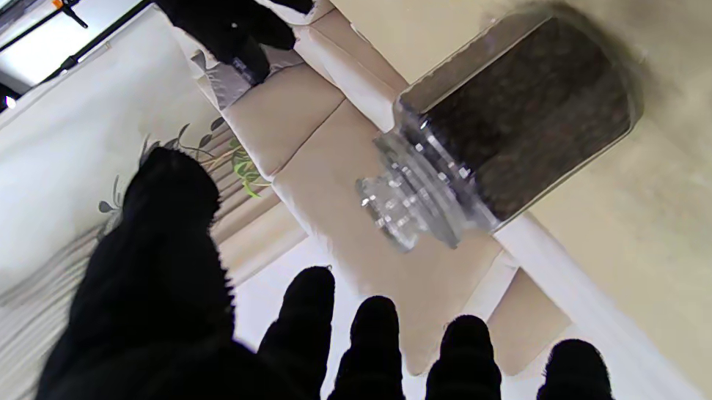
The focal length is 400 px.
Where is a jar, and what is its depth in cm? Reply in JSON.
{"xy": [520, 108], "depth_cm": 22.9}
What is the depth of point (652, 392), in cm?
47.9
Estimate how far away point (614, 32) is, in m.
0.23
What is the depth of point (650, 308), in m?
0.45
